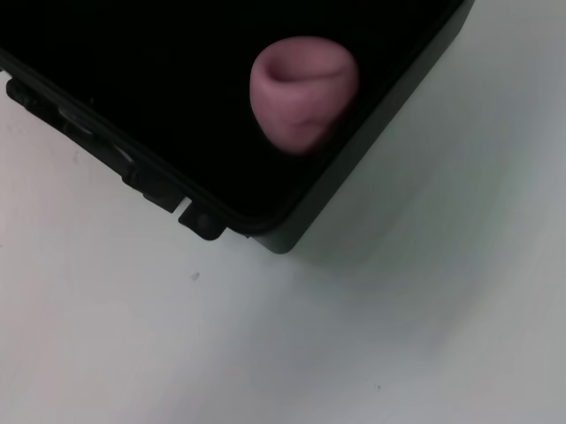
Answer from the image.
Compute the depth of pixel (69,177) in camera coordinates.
approximately 14.1 inches

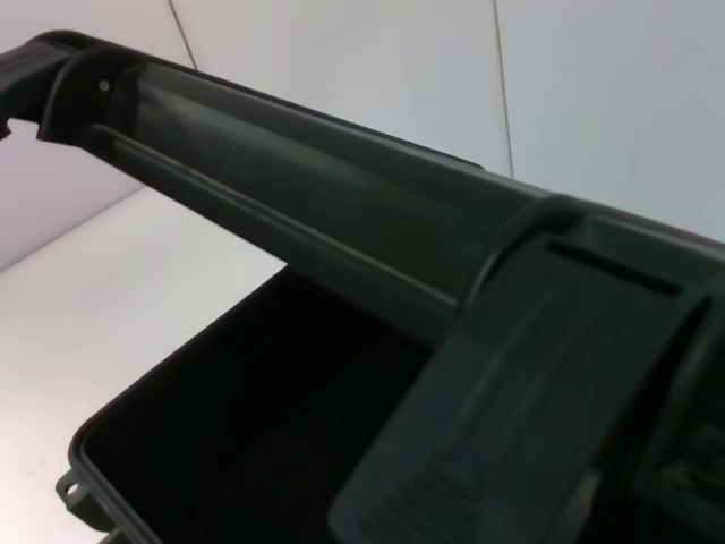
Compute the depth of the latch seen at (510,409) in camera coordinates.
approximately 3.3 inches

